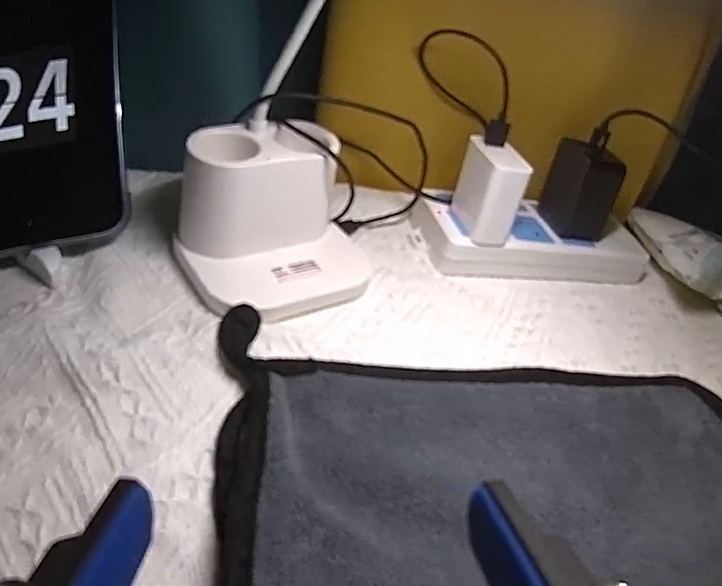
[INFO] pixel (61, 413) camera distance (centimetres): 20
[INFO] pixel (352, 528) depth from viewpoint (centimetres): 18
[INFO] camera range gap pixel (530, 332) over pixel (573, 455) (centimetres): 8
[INFO] nearest pick (pixel (374, 46), pixel (110, 518)): pixel (110, 518)
[INFO] distance camera to pixel (639, 23) (centimetres): 30
